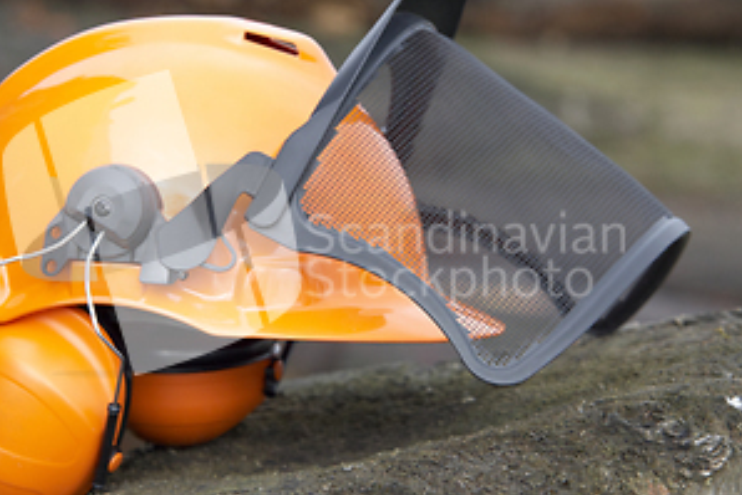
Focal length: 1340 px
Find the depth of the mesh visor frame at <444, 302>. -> 694 millimetres
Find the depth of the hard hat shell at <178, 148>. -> 705 millimetres
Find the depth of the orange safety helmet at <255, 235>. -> 722 millimetres
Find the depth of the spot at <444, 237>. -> 757 millimetres
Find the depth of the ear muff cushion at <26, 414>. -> 686 millimetres
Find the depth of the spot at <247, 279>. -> 713 millimetres
